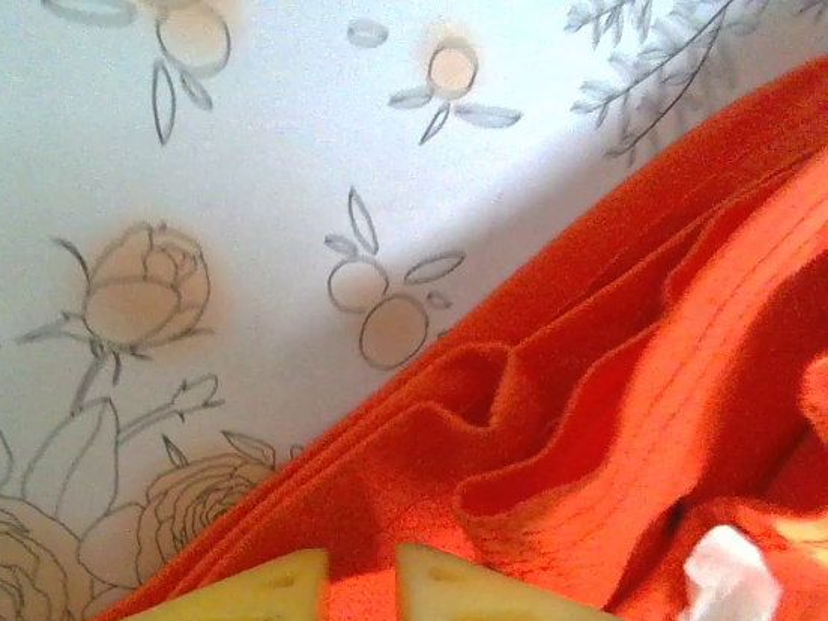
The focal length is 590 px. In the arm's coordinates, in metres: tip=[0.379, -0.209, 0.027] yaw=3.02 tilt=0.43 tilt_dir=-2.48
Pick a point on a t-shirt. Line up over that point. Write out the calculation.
T-shirt: at (648, 391)
Going straight down, the gripper lands at: (360, 571)
Offset right in the picture ≈ 0.042 m
Offset up in the picture ≈ 0.029 m
Picture right, in the arm's axes = (cos(yaw), sin(yaw)) = (cos(3.02), sin(3.02)) = (-0.993, 0.121)
Picture up, in the arm's axes = (-sin(yaw), cos(yaw)) = (-0.121, -0.993)
Move = offset right × picture right + offset up × picture up = 0.042 × (-0.993, 0.121) + 0.029 × (-0.121, -0.993) = (-0.045, -0.024) m
New position = tip + move = (0.379, -0.209) + (-0.045, -0.024) = (0.334, -0.233) m
Distance to move = √((-0.045)² + (-0.024)²) = 0.051 m
Lined up before moving (within 0.02 m)? 0.051 ≥ 0.02, so no
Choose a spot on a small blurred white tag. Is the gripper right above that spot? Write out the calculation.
Small blurred white tag: at (726, 599)
Going straight down, the gripper lands at: (360, 571)
Offset right in the picture ≈ 0.064 m
Offset up in the picture ≈ -0.009 m
Picture right, in the arm's axes = (cos(yaw), sin(yaw)) = (cos(3.02), sin(3.02)) = (-0.993, 0.121)
Picture up, in the arm's axes = (-sin(yaw), cos(yaw)) = (-0.121, -0.993)
Move = offset right × picture right + offset up × picture up = 0.064 × (-0.993, 0.121) + (-0.009) × (-0.121, -0.993) = (-0.062, 0.017) m
New position = tip + move = (0.379, -0.209) + (-0.062, 0.017) = (0.317, -0.192) m
Distance to move = √((-0.062)² + 0.017²) = 0.064 m
Lined up (within 0.02 m)? 0.064 ≥ 0.02, so no
